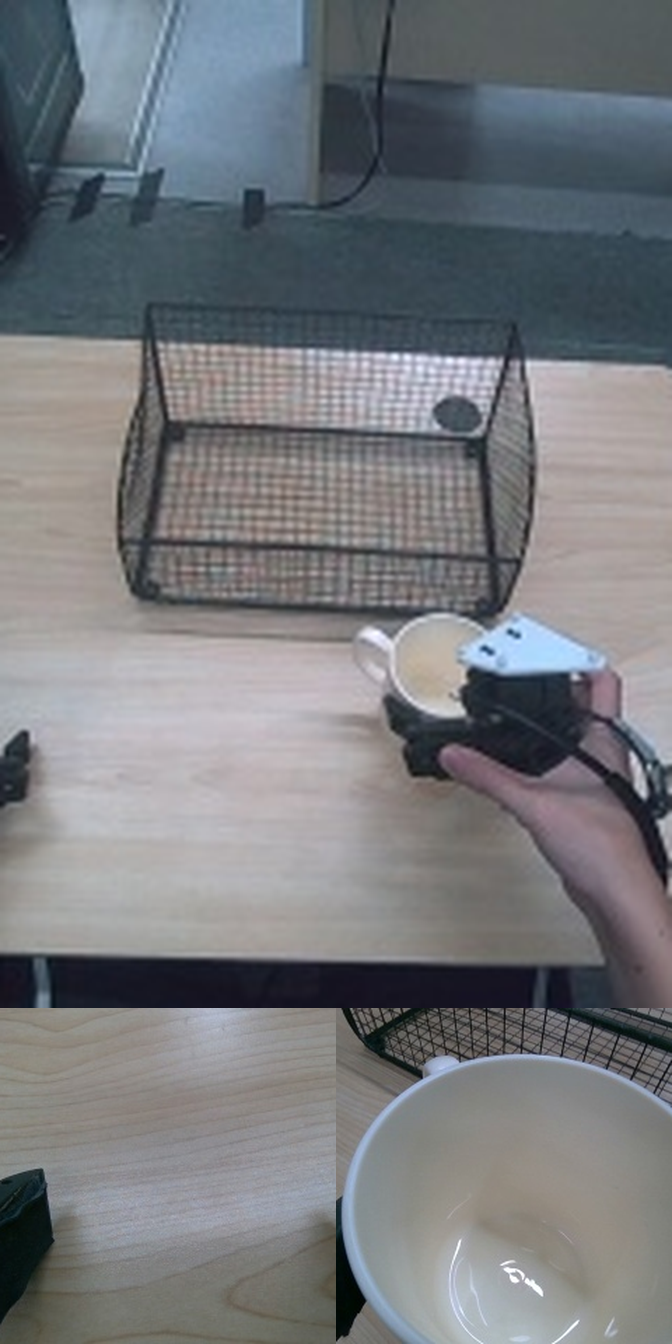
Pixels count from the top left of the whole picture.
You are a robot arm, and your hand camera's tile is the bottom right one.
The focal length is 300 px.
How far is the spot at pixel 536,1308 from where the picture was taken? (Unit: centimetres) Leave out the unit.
11.7
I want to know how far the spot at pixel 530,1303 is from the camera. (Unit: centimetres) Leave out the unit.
11.9
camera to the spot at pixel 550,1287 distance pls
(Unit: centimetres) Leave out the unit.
12.2
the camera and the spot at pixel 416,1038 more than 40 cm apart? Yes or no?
no
